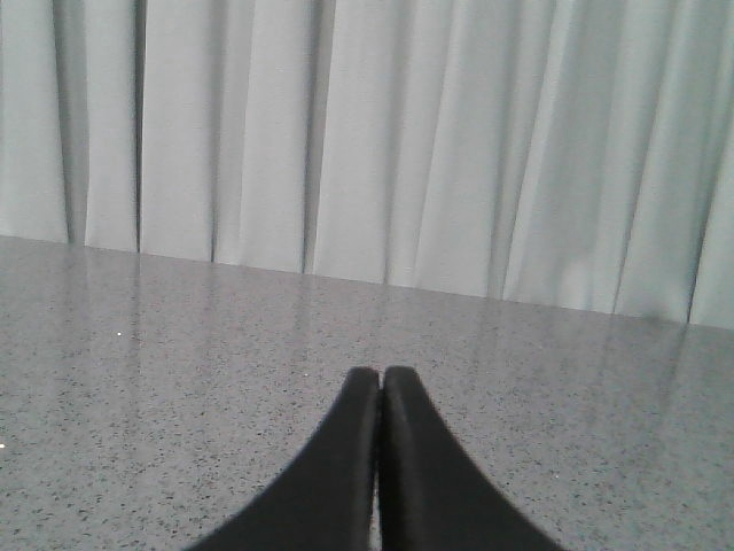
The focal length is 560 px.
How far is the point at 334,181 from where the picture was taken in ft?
2.476

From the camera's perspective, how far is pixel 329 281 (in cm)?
76.3

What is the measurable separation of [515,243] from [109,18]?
2.025 feet

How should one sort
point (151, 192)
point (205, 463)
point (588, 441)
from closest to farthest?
point (205, 463) < point (588, 441) < point (151, 192)

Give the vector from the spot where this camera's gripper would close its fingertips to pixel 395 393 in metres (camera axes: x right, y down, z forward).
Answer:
(0.007, -0.005, -0.019)

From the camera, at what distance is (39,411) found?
1.334 ft

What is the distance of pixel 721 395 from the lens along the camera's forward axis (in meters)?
0.524

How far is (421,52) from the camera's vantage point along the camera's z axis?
72.7 cm

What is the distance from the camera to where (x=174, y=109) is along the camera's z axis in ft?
2.520

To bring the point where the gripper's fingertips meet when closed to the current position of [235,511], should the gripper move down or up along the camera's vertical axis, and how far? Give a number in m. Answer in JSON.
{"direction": "down", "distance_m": 0.112}

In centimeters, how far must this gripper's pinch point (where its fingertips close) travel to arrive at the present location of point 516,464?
30.5

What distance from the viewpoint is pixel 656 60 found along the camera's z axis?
2.261ft

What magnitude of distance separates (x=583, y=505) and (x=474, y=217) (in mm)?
450

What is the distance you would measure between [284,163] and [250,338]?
289 mm

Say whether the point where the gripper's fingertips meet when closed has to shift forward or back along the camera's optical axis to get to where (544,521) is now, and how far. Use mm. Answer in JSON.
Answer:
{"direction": "forward", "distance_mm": 206}

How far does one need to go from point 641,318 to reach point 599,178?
0.622ft

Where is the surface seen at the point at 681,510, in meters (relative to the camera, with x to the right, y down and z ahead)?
(0.200, 0.158, 0.348)

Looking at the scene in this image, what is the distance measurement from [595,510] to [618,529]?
0.057ft

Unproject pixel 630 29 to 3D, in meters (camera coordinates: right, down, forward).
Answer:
(0.333, -0.268, 0.689)

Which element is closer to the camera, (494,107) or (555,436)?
(555,436)

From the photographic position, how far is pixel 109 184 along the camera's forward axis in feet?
2.629

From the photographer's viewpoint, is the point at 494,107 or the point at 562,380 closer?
the point at 562,380

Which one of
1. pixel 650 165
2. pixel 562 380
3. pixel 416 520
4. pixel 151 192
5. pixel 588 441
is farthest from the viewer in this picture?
pixel 151 192

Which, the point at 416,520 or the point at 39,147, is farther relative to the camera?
the point at 39,147

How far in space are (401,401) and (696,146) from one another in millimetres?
751

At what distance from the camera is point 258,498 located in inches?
2.77

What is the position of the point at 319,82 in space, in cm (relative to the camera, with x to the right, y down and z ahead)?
(-4.6, -22.7, 76.1)
